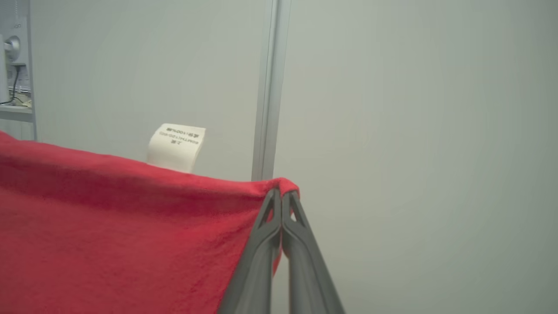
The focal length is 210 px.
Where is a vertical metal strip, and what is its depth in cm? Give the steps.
Position in the image: (268, 94)
Edges: (258, 89), (281, 91)
Apparent size = √((281 - 258)² + (91 - 89)²) = 23 px
Actual size ≈ 6.0 cm
Depth = focal length × actual size / apparent size = 210 × 6.0 / 23 = 54.8 cm
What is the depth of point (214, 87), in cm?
57.4
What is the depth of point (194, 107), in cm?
60.0
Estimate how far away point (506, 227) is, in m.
0.391
